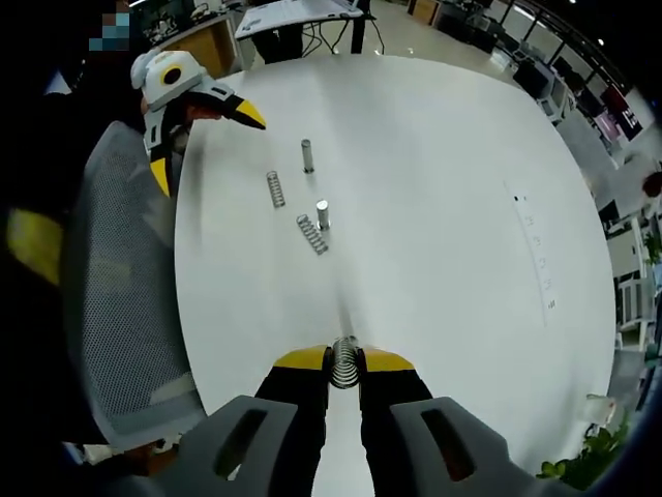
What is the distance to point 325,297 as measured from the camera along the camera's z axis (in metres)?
0.25

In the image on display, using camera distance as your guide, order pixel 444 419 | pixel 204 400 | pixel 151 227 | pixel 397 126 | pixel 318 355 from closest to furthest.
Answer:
pixel 444 419
pixel 318 355
pixel 204 400
pixel 151 227
pixel 397 126

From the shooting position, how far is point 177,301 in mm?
264

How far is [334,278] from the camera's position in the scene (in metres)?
0.26

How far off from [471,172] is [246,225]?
1.200 ft

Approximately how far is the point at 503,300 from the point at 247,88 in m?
0.63

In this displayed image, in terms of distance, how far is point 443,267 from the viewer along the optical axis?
0.874 ft

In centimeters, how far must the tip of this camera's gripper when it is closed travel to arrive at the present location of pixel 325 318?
12.2

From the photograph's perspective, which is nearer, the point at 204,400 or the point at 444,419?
the point at 444,419

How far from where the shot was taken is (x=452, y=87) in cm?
38.6

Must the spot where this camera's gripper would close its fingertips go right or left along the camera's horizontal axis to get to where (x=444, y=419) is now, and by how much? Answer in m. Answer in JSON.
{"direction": "right", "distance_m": 0.027}

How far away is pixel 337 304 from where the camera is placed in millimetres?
249

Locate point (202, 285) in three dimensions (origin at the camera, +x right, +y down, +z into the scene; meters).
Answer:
(-0.181, 0.042, 0.246)

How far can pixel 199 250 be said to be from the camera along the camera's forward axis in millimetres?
258

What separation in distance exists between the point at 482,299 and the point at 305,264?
0.812ft

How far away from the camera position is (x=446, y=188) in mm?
297

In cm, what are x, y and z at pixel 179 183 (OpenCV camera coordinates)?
(-27.3, -11.8, 28.7)

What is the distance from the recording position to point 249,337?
23.4 centimetres

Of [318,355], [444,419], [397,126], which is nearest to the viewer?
[444,419]

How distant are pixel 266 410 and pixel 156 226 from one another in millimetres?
343

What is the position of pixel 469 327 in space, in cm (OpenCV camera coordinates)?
(17.5, 10.1, 24.7)

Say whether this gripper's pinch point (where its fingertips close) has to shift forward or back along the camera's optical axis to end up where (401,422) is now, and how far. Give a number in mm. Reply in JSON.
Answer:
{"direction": "back", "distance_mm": 78}

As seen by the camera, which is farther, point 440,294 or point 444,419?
point 440,294

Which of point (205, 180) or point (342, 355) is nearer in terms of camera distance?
point (342, 355)

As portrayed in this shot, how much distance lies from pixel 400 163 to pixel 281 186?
7.04 inches

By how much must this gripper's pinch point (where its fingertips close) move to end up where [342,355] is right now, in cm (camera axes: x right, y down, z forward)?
(-0.2, -0.3, -1.0)

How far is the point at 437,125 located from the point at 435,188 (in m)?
0.15
